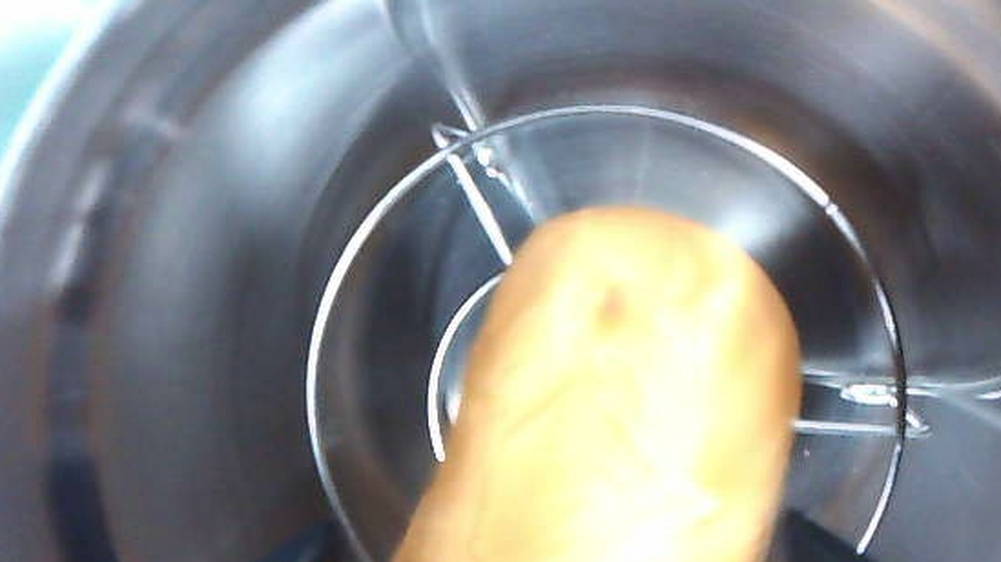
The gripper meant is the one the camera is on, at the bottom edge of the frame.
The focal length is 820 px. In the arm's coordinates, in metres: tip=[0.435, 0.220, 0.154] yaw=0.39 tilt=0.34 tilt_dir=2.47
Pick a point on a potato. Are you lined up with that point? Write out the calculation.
Potato: at (593, 495)
Where the gripper would land: (568, 545)
Gap right in the image: about 0.006 m
Gap up in the image: about 0.013 m
Image right, in the arm's axes = (cos(yaw), sin(yaw)) = (cos(0.39), sin(0.39)) = (0.925, 0.380)
Image up, in the arm's axes = (-sin(yaw), cos(yaw)) = (-0.380, 0.925)
Move = gap right * image right + gap up * image up = 0.006 * (0.925, 0.380) + 0.013 * (-0.380, 0.925) = (0.001, 0.014) m
Goal = tip + move = (0.435, 0.220) + (0.001, 0.014) = (0.436, 0.234) m
Distance to move = sqrt(0.001^2 + 0.014^2) = 0.014 m
Lined up (within 0.02 m)? 0.014 < 0.02, so yes
